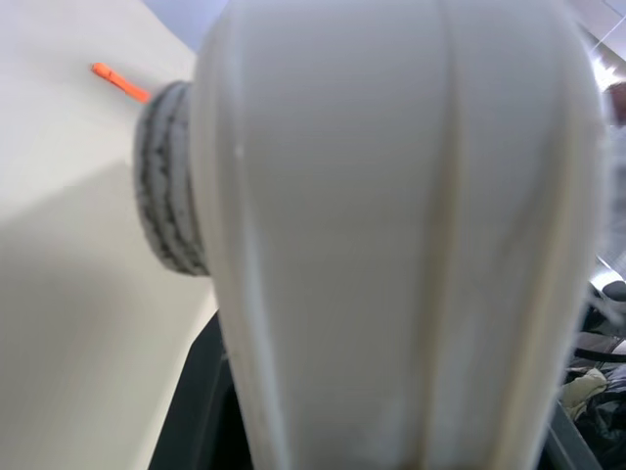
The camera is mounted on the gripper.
Estimate the distance from the camera to the point at (228, 400). Use millimetres. Answer: 61 millimeters
The box located at (391, 225) and the point at (187, 391): distance? Use millimetres. Answer: 41 millimeters
Does the box located at (391, 225) fall at a range of less than 88 millimeters from the camera? Return a boolean. Answer: True
how far away is the point at (539, 297) from the camera in this shot
Use millimetres. Answer: 59 millimeters
